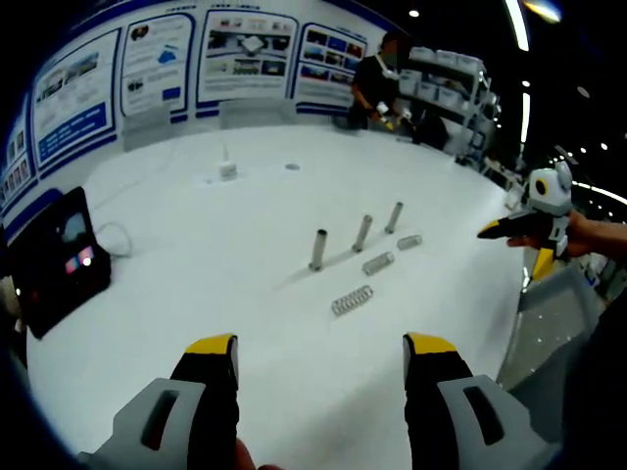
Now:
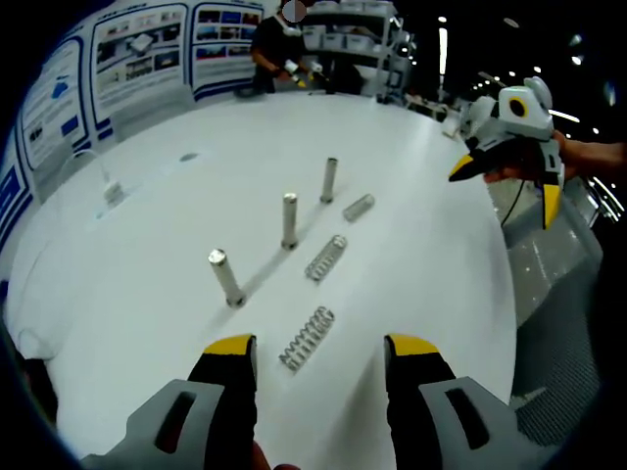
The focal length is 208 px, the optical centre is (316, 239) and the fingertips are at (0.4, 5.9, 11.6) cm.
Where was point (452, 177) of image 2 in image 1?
[480, 235]
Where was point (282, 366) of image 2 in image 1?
[330, 311]
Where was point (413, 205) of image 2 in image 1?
[451, 253]
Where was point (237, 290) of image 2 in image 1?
[320, 260]
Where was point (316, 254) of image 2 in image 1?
[373, 257]
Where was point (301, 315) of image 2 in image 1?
[352, 287]
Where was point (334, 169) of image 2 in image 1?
[399, 211]
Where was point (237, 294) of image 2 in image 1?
[318, 263]
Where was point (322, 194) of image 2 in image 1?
[387, 225]
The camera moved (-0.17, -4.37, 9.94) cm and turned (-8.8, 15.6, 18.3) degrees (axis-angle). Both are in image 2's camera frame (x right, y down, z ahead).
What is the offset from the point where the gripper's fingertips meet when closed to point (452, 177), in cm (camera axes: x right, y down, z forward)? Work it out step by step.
In image 1: (480, 235)
Lens distortion: too large to triangulate
Depth by eye ≈ 21.9 cm
Right of the camera ≈ 17.5 cm
Down from the camera ≈ -8.0 cm
From the fingertips = (right, down, depth) − fingertips = (17.5, -8.0, 21.9) − (0.4, 5.9, 11.6) = (17.1, -13.9, 10.3) cm
Between the fingers? no
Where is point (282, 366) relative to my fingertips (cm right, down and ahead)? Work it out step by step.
In image 1: (330, 311)
Lens distortion: too large to triangulate
Depth by eye ≈ 12.5 cm
Right of the camera ≈ -2.4 cm
Down from the camera ≈ 8.9 cm
From the fingertips = (right, down, depth) − fingertips = (-2.4, 8.9, 12.5) − (0.4, 5.9, 11.6) = (-2.8, 3.0, 0.9) cm
Between the fingers? no
